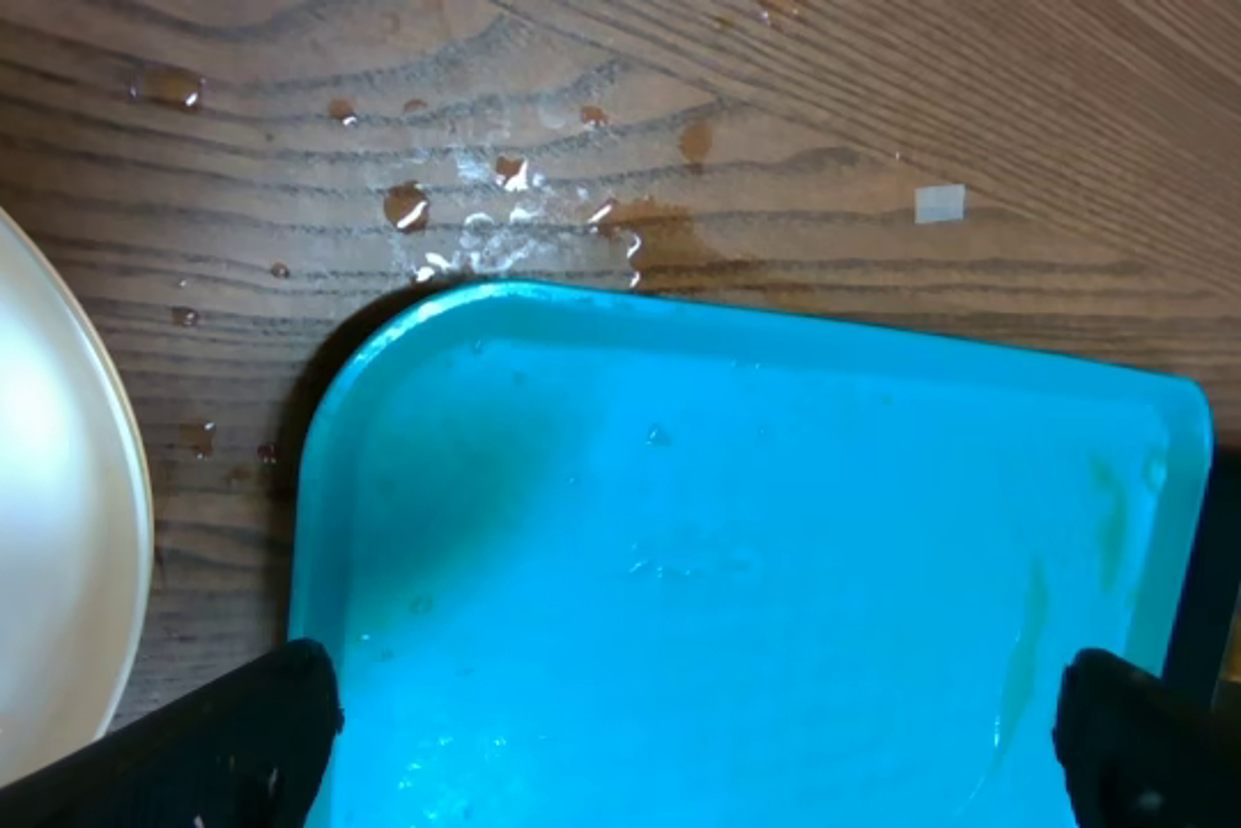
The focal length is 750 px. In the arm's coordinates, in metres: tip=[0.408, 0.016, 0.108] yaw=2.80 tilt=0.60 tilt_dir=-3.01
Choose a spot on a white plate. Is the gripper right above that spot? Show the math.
White plate: at (54, 470)
Spot straight below the gripper: (462, 469)
Gap right in the image ≈ -0.079 m
Gap up in the image ≈ 0.012 m
Image right, in the arm's axes = (cos(yaw), sin(yaw)) = (cos(2.80), sin(2.80)) = (-0.942, 0.335)
Image up, in the arm's axes = (-sin(yaw), cos(yaw)) = (-0.335, -0.942)
Move = gap right × image right + gap up × image up = -0.079 × (-0.942, 0.335) + 0.012 × (-0.335, -0.942) = (0.070, -0.038) m
New position = tip + move = (0.408, 0.016) + (0.070, -0.038) = (0.478, -0.022) m
Distance to move = √(0.070² + (-0.038)²) = 0.080 m
Lined up (within 0.02 m)? 0.080 ≥ 0.02, so no
